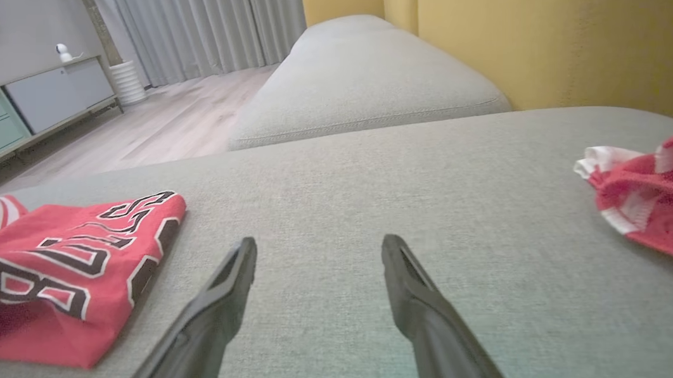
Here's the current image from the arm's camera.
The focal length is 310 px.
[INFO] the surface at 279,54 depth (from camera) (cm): 348.1
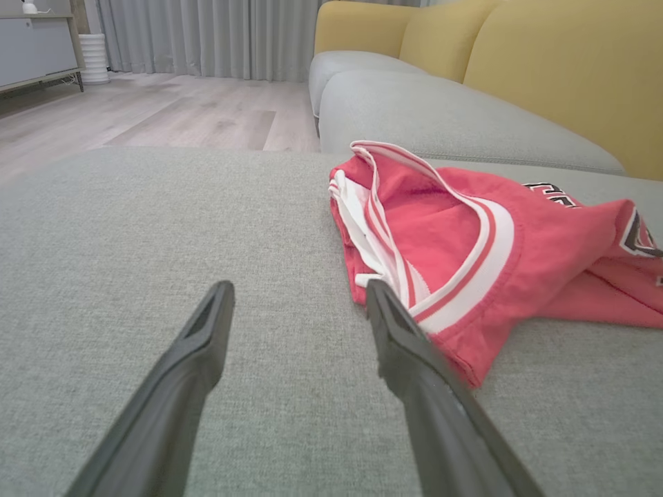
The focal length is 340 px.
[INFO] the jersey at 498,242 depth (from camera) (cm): 19.0
